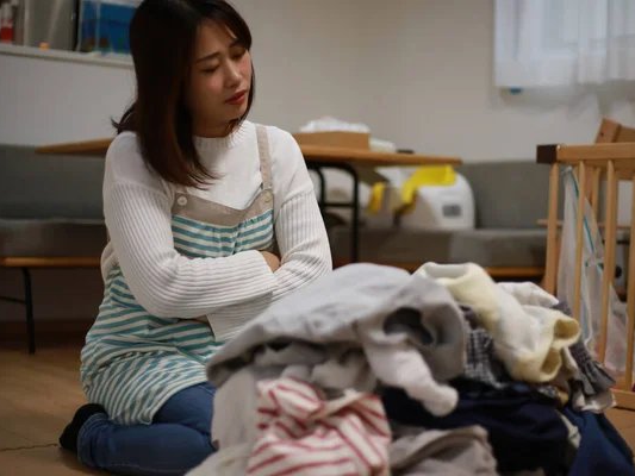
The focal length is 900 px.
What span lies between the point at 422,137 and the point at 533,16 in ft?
2.89

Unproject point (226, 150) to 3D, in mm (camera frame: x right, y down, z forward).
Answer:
(-163, -158, 1621)

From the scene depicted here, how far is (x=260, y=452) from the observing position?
3.08 feet

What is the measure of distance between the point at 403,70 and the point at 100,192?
1.69 metres

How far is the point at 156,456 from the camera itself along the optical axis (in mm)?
1372

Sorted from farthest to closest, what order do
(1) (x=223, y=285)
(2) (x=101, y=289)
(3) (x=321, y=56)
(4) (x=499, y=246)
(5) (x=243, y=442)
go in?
(3) (x=321, y=56) → (2) (x=101, y=289) → (4) (x=499, y=246) → (1) (x=223, y=285) → (5) (x=243, y=442)

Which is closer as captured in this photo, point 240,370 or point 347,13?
point 240,370

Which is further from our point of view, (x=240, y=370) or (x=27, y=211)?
(x=27, y=211)

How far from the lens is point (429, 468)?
960mm

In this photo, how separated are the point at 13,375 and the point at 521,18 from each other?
100.0 inches

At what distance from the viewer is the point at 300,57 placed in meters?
4.45

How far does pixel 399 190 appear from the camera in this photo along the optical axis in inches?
149

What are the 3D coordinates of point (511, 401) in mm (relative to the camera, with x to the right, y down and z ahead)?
(226, 191, 1051)

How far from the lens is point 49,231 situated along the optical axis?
308 cm

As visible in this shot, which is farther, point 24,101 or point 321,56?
point 321,56

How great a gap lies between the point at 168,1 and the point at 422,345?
0.82 m

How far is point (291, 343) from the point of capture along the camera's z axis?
1.02 metres

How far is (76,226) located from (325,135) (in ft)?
3.05

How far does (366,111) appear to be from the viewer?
15.4ft

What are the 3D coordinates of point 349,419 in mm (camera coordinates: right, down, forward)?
(34, 192, 953)

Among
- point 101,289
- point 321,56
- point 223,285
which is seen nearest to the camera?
point 223,285

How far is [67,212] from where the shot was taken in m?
3.63

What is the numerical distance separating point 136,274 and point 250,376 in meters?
0.46
